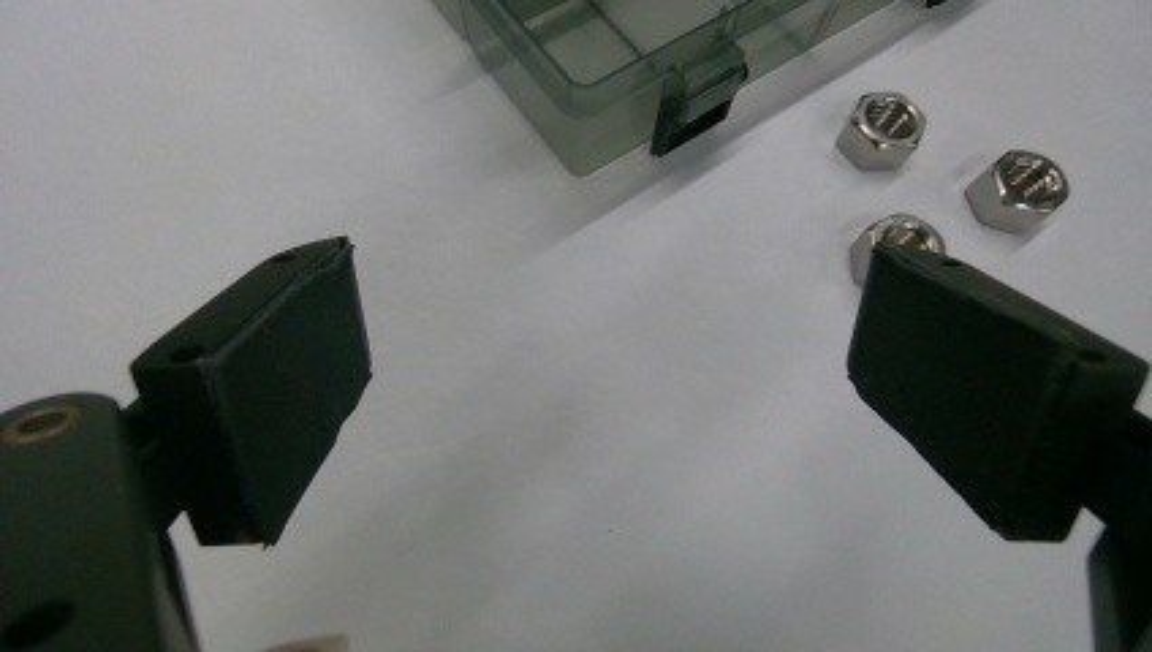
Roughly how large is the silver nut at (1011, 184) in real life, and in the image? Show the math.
Physical size ≈ 2.2 cm
Edge pixels: (994, 163), (1043, 222)
Apparent size = √((1043 − 994)² + (222 − 163)²) = 77 px
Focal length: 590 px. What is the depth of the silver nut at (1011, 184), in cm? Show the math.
Distance = focal length × physical size / apparent size = 590 × 2.2 / 77 = 16.9 cm
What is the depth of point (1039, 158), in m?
0.171
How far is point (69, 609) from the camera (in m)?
0.043
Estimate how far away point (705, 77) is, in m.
0.155
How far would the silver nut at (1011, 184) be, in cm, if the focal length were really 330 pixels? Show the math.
Distance = focal length × physical size / apparent size = 330 × 2.2 / 77 = 9.4 cm
